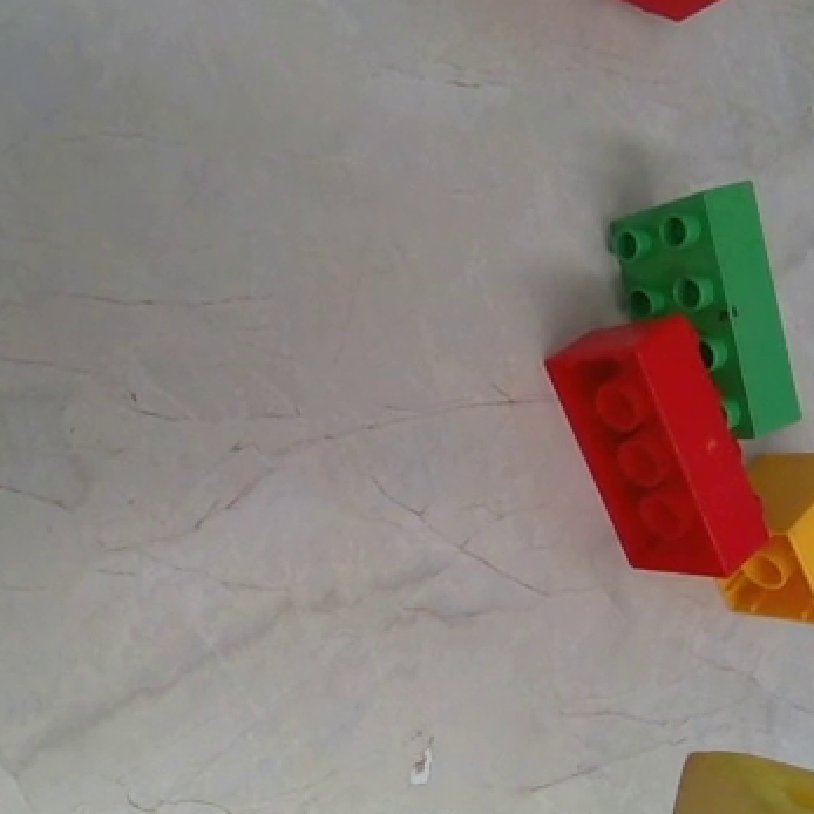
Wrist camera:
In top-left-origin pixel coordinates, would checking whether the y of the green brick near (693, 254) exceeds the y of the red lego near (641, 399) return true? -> no
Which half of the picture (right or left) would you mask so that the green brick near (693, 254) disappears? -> right
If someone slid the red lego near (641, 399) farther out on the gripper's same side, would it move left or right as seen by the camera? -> right
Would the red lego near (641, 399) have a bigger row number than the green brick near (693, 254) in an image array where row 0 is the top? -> yes
